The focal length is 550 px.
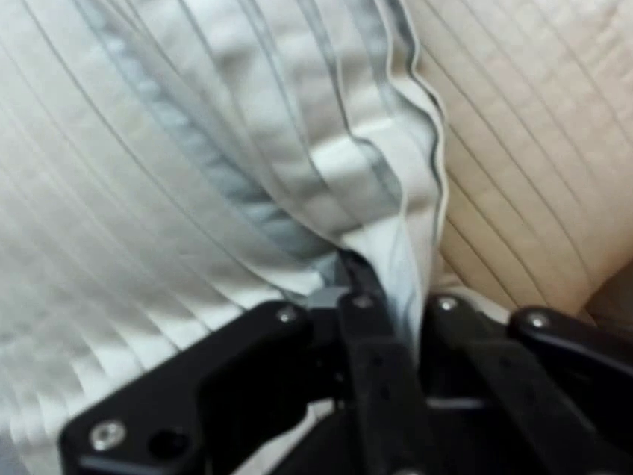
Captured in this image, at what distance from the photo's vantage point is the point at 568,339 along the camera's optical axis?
118mm

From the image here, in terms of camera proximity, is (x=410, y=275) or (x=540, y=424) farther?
(x=410, y=275)

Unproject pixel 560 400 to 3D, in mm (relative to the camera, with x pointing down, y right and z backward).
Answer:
(26, 39, -92)

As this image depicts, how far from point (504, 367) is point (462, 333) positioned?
0.019m

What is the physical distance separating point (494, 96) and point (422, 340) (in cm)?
17.6

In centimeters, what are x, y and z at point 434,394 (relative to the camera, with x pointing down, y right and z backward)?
(3.5, 2.6, -12.7)

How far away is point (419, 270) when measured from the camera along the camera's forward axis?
135 mm

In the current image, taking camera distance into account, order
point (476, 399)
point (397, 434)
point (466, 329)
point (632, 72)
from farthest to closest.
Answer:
1. point (632, 72)
2. point (466, 329)
3. point (476, 399)
4. point (397, 434)

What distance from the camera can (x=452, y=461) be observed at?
0.085 metres

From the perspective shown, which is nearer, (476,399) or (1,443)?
(476,399)

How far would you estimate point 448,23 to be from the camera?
0.868 feet

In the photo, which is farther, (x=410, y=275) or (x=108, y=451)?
(x=410, y=275)

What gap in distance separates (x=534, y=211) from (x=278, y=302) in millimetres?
189

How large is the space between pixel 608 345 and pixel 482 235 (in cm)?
15.3

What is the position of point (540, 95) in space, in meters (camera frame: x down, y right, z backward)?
(-0.069, 0.108, -0.277)

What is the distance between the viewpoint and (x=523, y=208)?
0.892ft

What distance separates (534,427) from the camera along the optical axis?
0.084 meters

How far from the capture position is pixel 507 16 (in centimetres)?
27.5

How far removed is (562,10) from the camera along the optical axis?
285 millimetres

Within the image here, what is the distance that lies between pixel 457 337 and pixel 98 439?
72 millimetres

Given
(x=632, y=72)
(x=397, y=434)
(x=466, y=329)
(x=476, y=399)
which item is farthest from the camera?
(x=632, y=72)

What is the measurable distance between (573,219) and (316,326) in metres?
0.202

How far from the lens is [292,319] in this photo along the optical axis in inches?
4.74
